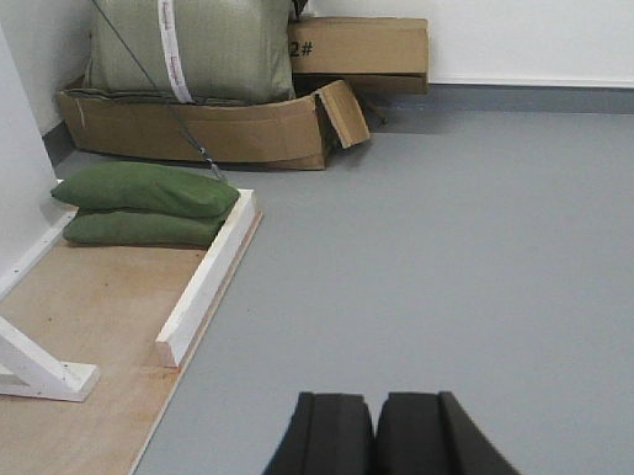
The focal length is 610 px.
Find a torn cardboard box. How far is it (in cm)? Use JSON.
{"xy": [204, 129], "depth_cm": 202.5}
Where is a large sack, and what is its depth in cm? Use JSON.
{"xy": [192, 51], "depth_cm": 187.5}
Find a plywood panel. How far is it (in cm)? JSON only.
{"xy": [56, 431], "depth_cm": 122.1}
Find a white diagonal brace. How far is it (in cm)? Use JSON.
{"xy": [25, 362], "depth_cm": 123.0}
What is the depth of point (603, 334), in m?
1.433
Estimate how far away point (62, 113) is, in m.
2.118
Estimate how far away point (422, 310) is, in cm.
151.2
